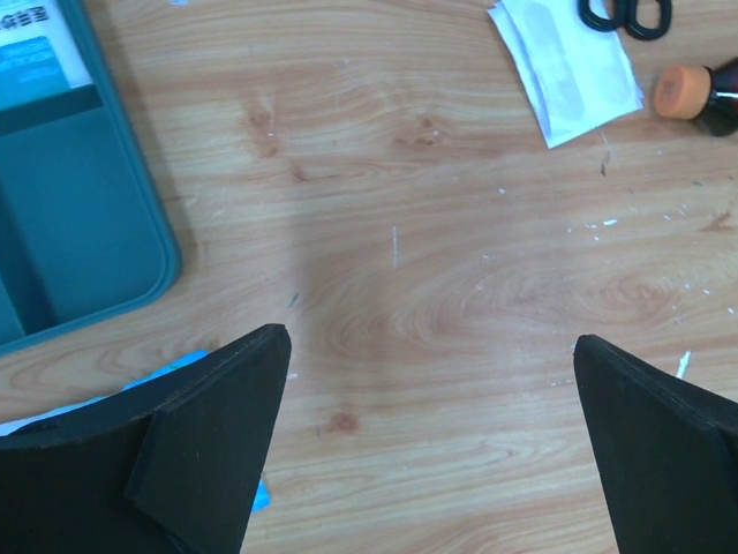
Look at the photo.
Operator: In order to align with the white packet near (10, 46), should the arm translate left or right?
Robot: Left!
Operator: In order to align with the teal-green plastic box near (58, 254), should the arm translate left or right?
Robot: Left!
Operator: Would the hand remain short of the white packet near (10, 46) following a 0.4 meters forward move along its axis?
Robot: nope
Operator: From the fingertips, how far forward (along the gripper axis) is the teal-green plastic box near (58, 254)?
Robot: I'd say 0.091 meters.
